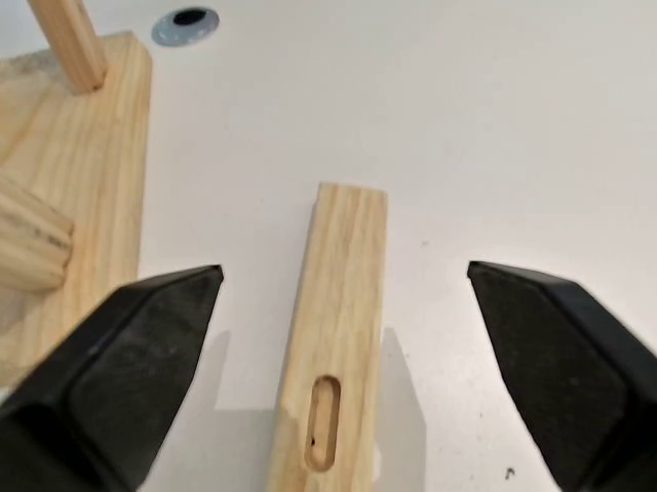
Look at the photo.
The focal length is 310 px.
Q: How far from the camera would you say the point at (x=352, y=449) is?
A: 107 millimeters.
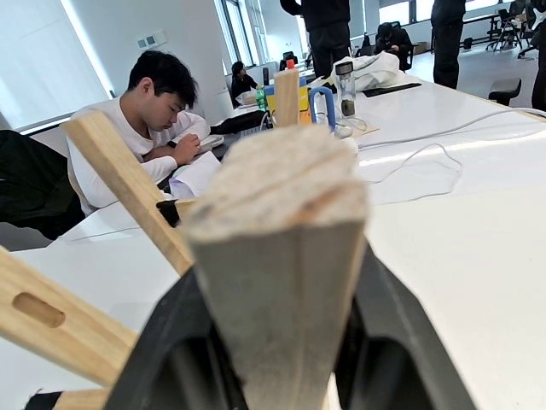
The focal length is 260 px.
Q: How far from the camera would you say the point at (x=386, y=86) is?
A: 1283 millimeters.
